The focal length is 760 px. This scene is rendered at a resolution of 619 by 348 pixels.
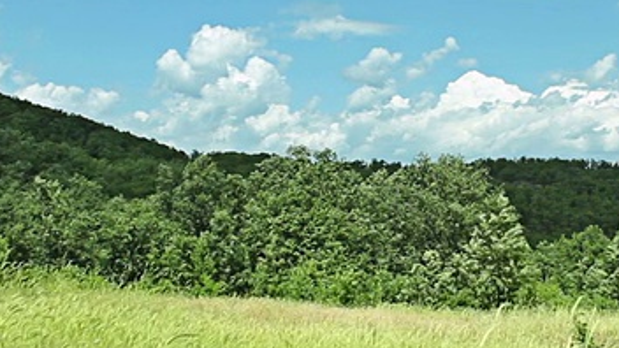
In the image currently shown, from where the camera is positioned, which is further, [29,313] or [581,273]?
[581,273]

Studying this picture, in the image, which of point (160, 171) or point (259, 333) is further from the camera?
point (160, 171)

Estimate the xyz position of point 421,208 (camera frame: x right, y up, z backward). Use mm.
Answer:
(6306, -1940, -42725)

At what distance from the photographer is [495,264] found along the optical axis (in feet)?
92.8

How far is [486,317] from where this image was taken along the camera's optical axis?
17.5m

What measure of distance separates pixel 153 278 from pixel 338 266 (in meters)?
7.07

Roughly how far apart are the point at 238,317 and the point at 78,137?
69366 millimetres

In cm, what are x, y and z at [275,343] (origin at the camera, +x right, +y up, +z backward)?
(-37, -190, -859)

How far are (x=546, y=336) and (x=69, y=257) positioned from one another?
25.6 metres

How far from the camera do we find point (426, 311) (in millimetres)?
19237

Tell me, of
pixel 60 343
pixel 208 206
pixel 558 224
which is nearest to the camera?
pixel 60 343

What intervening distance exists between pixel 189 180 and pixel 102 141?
4030 centimetres

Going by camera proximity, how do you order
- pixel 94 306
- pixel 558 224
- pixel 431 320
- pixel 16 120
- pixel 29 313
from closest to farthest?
pixel 29 313, pixel 94 306, pixel 431 320, pixel 558 224, pixel 16 120

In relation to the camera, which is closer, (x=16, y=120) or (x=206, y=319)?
(x=206, y=319)

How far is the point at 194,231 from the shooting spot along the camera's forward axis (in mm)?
37642

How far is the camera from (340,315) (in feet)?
52.4

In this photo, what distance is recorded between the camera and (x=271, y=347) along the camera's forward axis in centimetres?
818

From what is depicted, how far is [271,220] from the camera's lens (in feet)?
107

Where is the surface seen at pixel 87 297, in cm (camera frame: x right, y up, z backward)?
(-354, -199, -1268)

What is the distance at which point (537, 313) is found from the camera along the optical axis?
57.0ft

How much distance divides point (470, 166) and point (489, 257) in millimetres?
21649

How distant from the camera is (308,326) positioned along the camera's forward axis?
1238cm

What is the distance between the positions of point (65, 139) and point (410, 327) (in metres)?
69.7
